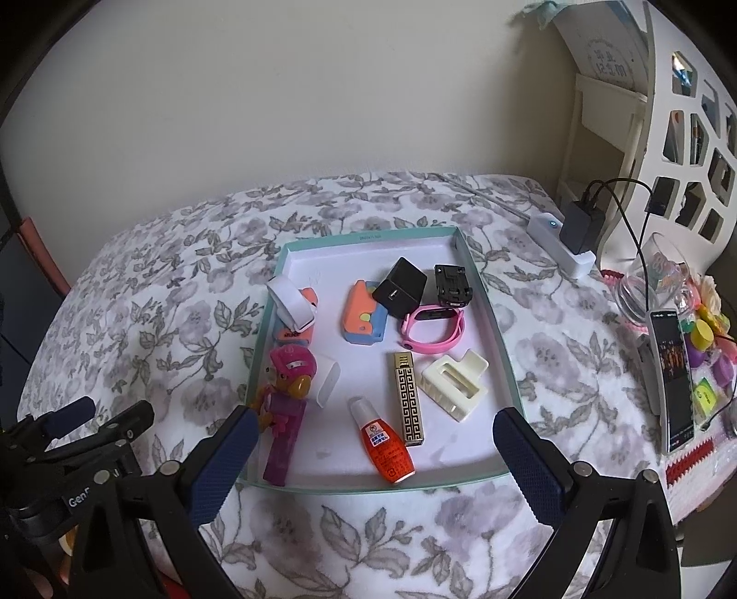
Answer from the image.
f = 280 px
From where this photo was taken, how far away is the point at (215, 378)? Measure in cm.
I'd estimate 27 centimetres.
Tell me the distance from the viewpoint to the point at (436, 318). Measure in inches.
Roughly 11 inches from the viewpoint.
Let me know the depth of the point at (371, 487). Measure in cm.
20 centimetres.
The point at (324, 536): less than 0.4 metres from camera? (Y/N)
Y
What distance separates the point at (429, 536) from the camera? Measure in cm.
17 centimetres, roughly.
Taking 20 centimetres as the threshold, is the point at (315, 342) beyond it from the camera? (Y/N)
Y
